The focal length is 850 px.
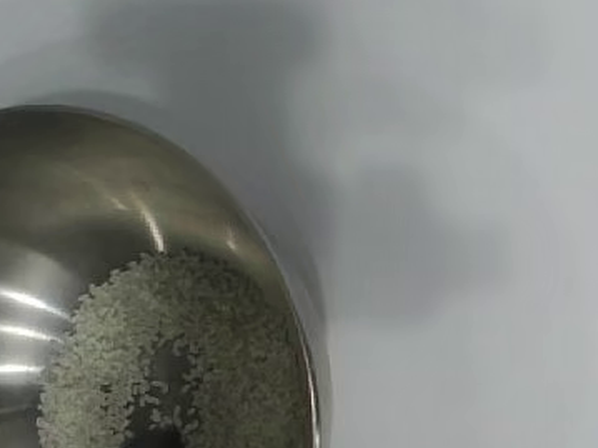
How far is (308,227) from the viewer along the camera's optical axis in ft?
1.165

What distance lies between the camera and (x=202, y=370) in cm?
35.1

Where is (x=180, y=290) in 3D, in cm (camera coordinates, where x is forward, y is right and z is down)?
(35.8, -4.9, 2.8)

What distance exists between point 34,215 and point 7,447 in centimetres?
9.5

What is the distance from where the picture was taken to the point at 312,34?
0.368 m

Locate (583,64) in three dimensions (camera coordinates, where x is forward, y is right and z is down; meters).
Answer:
(0.330, 0.111, -0.063)

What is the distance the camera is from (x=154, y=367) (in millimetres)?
358

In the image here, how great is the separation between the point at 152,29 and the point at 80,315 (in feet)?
0.426

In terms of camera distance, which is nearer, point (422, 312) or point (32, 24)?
point (422, 312)

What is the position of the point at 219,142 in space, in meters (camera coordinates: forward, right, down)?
(0.374, -0.034, -0.035)

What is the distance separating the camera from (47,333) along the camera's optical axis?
0.365m

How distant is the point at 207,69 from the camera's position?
15.00 inches

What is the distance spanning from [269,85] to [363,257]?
0.086m

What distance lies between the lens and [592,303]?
12.38 inches

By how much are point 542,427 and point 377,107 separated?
144 millimetres

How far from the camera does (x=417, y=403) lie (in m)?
0.330

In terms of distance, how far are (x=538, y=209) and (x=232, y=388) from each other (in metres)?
0.142

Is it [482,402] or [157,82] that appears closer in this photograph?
[482,402]

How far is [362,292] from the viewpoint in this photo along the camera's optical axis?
0.344 meters

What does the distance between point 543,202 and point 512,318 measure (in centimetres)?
4.7
